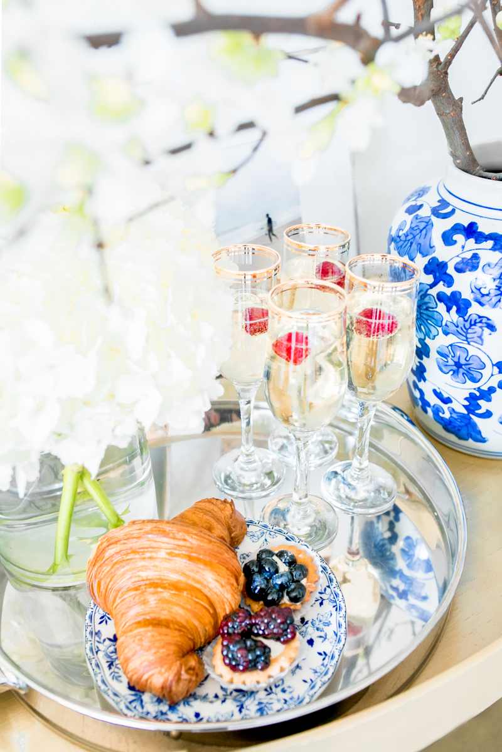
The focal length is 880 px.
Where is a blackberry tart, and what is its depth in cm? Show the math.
Location: (253, 648)
Edges: (211, 674), (293, 623)
Span in pixels = √((293 - 211)² + (674 - 623)²) = 97 px
Real span ≈ 6.0 cm
Depth = focal length × real span / span in pixels = 880 × 6.0 / 97 = 54.4 cm
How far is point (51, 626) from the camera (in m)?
0.623
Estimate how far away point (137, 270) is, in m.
0.495
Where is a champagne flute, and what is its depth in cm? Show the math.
Location: (304, 390)
Edges: (304, 539), (306, 279)
Span in pixels = √((306 - 304)² + (539 - 279)²) = 260 px
Real span ≈ 18.3 cm
Depth = focal length × real span / span in pixels = 880 × 18.3 / 260 = 61.9 cm
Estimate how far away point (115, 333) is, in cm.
49.4
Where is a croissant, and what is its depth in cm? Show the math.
Location: (169, 591)
Edges: (140, 689), (197, 501)
Span in pixels = √((197 - 140)² + (689 - 501)²) = 196 px
Real span ≈ 12.2 cm
Depth = focal length × real span / span in pixels = 880 × 12.2 / 196 = 54.8 cm
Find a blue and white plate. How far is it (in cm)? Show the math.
Location: (209, 691)
Edges: (101, 691), (344, 621)
Span in pixels = √((344 - 101)² + (691 - 621)²) = 253 px
Real span ≈ 15.7 cm
Depth = focal length × real span / span in pixels = 880 × 15.7 / 253 = 54.6 cm
